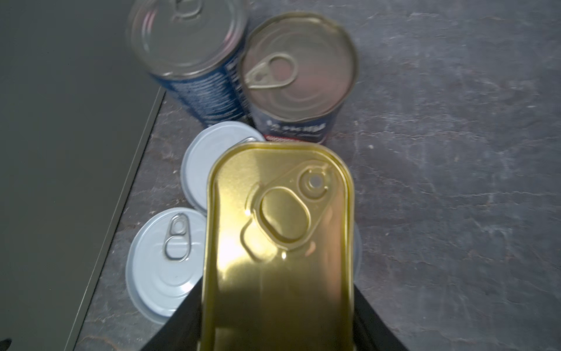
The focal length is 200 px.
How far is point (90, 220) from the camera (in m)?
0.189
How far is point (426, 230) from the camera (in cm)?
18.9
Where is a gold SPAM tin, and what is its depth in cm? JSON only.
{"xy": [279, 302], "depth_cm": 6.9}
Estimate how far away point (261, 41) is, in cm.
12.9
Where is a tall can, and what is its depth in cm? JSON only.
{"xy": [299, 62], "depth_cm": 12.4}
